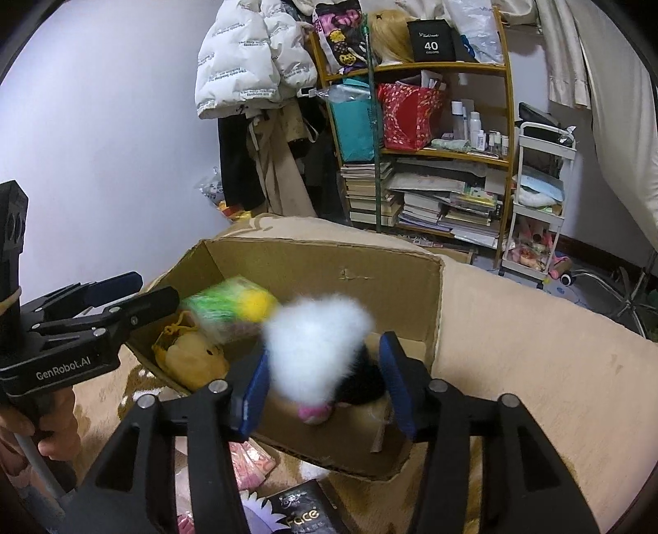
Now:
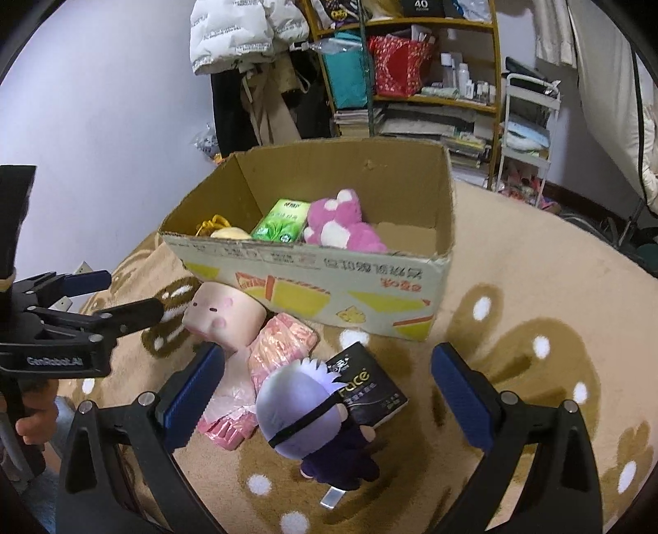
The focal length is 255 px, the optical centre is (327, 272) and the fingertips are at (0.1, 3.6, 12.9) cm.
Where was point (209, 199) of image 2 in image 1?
[179, 286]
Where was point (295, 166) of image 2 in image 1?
[266, 263]
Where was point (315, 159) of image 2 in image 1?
[287, 258]
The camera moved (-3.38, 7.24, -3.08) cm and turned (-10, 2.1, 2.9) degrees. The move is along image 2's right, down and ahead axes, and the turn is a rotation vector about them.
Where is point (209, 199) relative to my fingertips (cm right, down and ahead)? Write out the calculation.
Match in image 1: (179, 286)
Lens distortion: too large to triangulate
Estimated depth ≈ 25.4 cm
Right of the camera ≈ -13.3 cm
Down from the camera ≈ -8.2 cm
From the fingertips = (right, down, depth) - fingertips = (-13.3, -8.2, 25.4) - (0.1, 3.6, 12.9) = (-13.4, -11.8, 12.5) cm
Is that point where the fingertips would close? no
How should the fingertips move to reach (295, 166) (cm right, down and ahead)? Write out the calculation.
Match in image 1: (266, 263)
Lens distortion: too large to triangulate
Estimated depth ≈ 26.5 cm
Right of the camera ≈ -3.7 cm
Down from the camera ≈ -11.9 cm
From the fingertips = (right, down, depth) - fingertips = (-3.7, -11.9, 26.5) - (0.1, 3.6, 12.9) = (-3.8, -15.5, 13.6) cm
Is that point where the fingertips would close? no
